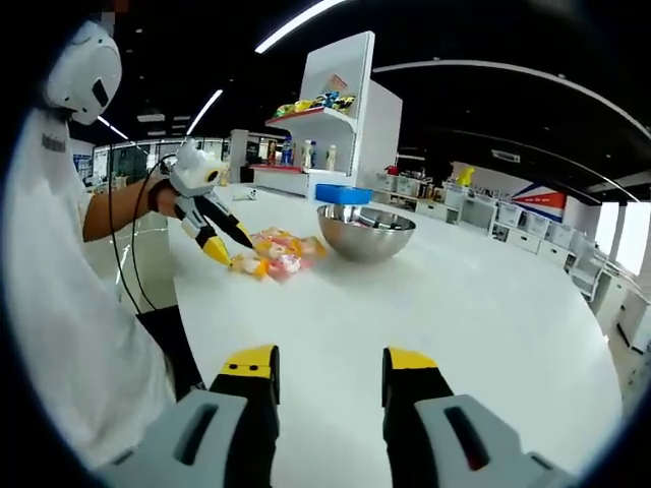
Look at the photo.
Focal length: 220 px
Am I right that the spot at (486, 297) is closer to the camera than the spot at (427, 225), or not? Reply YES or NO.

YES

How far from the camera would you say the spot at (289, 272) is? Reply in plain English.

About 34.5 cm.

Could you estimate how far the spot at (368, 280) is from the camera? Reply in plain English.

About 36.2 cm from the camera.

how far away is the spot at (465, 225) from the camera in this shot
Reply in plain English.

The spot at (465, 225) sits about 207.9 cm away.

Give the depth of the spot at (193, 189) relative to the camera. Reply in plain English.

I'd say 26.6 cm.

